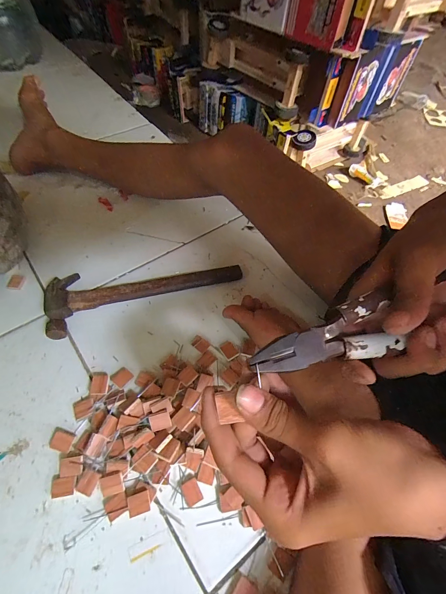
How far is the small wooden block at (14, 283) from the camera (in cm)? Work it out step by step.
Edges: (7, 283), (23, 283)
True size across the line of sight ≈ 2.7 cm
Apparent size = 23 − 7 = 16 px
Focal length ≈ 290 px
Depth = focal length × true size ÷ apparent size = 290 × 2.7 ÷ 16 = 48.9 cm
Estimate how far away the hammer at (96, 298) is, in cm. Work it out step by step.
Edges: (44, 331), (240, 266)
True size across the line of sight ≈ 33.1 cm
Apparent size = √((240 − 44)² + (331 − 266)²) = 206 px
Depth = focal length × true size ÷ apparent size = 290 × 33.1 ÷ 206 = 46.6 cm
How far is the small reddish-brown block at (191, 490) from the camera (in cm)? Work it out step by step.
Edges: (185, 480), (196, 505)
True size across the line of sight ≈ 3.0 cm
Apparent size = √((196 − 185)² + (505 − 480)²) = 27 px
Depth = focal length × true size ÷ apparent size = 290 × 3.0 ÷ 27 = 32.2 cm
